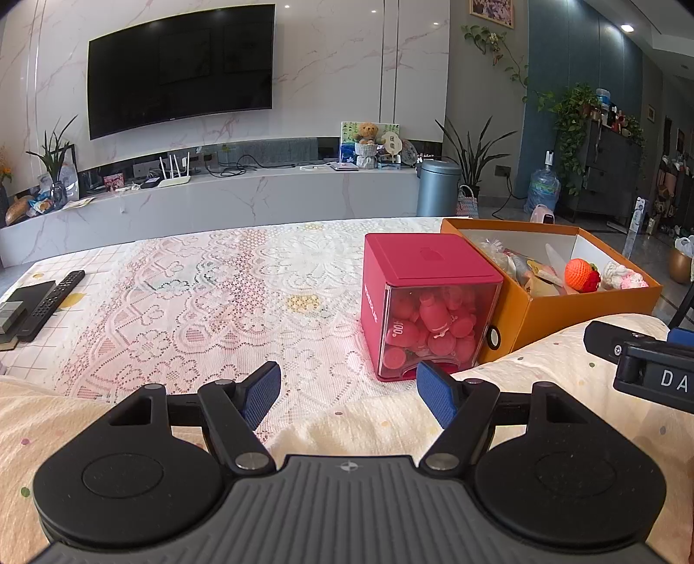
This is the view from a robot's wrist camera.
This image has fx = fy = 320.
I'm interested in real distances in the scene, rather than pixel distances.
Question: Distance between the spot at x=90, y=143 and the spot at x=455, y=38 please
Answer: 102.9 in.

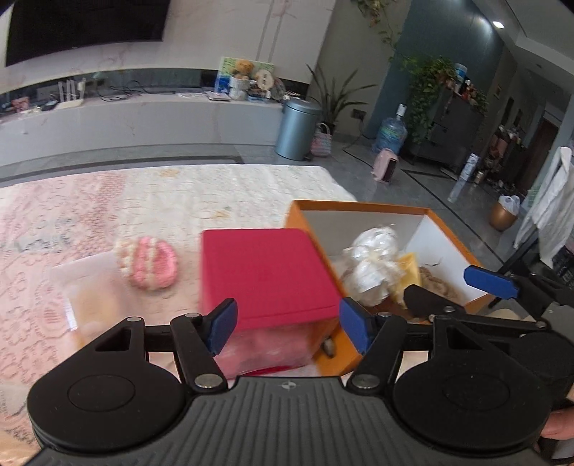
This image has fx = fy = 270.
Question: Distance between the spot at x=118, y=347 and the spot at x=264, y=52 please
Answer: 81.5 in.

